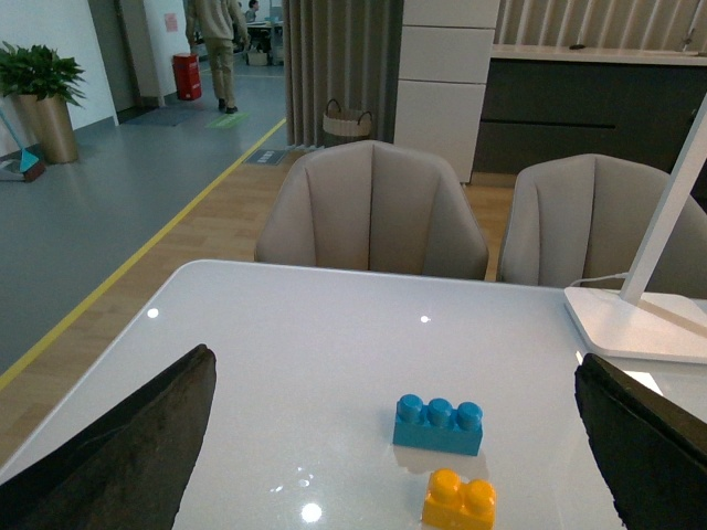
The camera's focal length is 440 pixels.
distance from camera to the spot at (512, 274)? It's roughly 0.870 m from the lens.
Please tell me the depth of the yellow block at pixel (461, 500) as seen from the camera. It's roughly 0.395 m from the lens.
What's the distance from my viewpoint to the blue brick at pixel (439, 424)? Roughly 0.473 m from the viewpoint.
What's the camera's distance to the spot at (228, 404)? 0.558 m from the camera.
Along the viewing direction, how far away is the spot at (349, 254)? The camera is 0.958 m from the spot at (349, 254).
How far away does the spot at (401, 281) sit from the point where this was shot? 0.845 m, roughly.
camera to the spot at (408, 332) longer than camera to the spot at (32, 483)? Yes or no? Yes.
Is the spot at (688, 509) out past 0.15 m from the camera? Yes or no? No.
